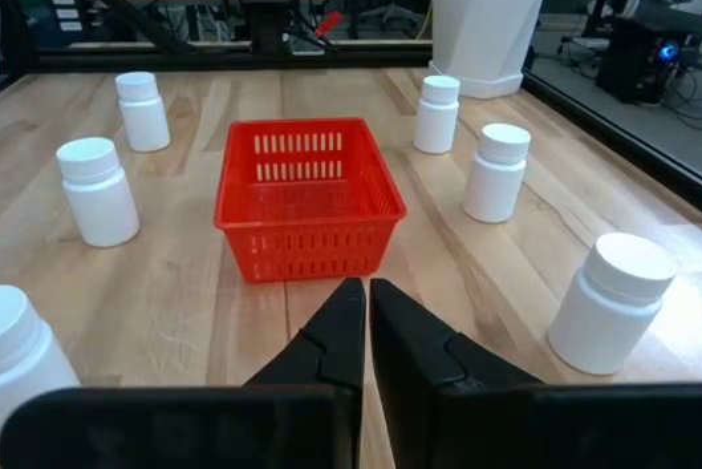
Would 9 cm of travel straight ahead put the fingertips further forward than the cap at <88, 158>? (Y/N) N
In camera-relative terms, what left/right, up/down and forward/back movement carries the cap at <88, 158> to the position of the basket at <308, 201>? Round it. right by 14 cm, down by 2 cm, forward by 9 cm
